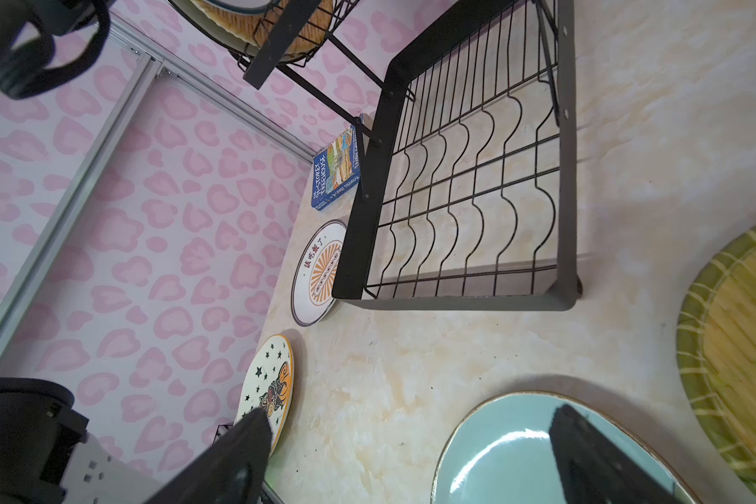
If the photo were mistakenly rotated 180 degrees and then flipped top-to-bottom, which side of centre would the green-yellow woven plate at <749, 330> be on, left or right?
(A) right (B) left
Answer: B
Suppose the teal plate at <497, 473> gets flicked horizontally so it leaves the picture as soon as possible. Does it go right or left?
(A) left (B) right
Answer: B
